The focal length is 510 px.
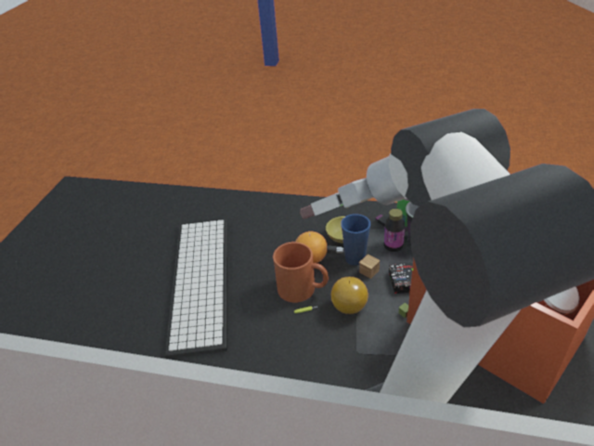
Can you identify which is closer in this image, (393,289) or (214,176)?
(393,289)

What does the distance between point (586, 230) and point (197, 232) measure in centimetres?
109.3

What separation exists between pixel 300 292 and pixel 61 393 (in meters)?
0.586

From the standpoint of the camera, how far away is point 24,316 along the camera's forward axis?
1.205 metres

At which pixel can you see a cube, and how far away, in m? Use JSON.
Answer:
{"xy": [369, 266], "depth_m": 1.208}

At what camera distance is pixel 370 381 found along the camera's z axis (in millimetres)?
1013

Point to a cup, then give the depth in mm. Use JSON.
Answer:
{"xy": [355, 240], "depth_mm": 1197}

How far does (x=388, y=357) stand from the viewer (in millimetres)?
1053

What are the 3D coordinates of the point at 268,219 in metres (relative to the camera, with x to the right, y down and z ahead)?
(-0.078, -0.009, 1.421)

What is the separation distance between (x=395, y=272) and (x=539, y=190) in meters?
0.807

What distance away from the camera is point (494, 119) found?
678mm

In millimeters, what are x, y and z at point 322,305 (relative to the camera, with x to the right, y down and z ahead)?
(58, 188, 1171)

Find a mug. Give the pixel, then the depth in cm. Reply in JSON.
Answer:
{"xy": [296, 278], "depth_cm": 113.3}

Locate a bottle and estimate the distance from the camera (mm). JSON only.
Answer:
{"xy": [394, 231], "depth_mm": 1246}

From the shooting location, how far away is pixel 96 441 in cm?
75.5

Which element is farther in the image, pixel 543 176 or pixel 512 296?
pixel 543 176

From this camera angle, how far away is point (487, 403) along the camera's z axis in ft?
3.151

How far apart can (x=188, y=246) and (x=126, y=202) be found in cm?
32.5

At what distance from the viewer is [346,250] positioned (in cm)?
123.8

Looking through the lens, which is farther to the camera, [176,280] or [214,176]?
[214,176]

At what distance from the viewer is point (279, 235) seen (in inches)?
53.82
